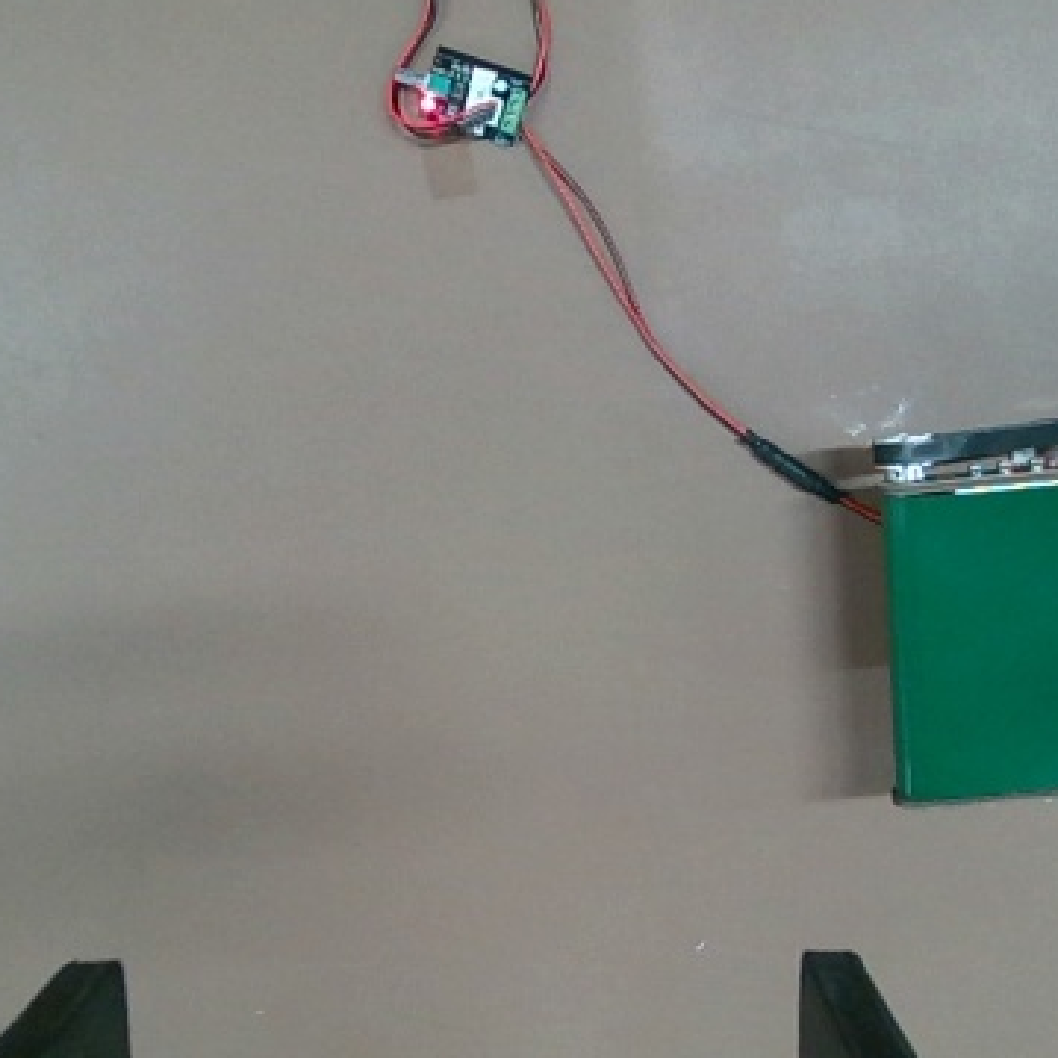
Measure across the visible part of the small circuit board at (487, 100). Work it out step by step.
Real size ≈ 5.0 cm
Edge pixels: (425, 80), (522, 112)
Size in pixels = √((522 - 425)² + (112 - 80)²) = 102 px
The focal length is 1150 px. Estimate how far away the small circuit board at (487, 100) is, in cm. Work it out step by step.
Depth = focal length × real size / size in pixels = 1150 × 5.0 / 102 = 56.4 cm
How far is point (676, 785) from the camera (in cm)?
62.0
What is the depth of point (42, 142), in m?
0.568
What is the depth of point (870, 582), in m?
0.603
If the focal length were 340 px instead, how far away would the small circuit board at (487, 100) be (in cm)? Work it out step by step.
Depth = focal length × real size / size in pixels = 340 × 5.0 / 102 = 16.7 cm
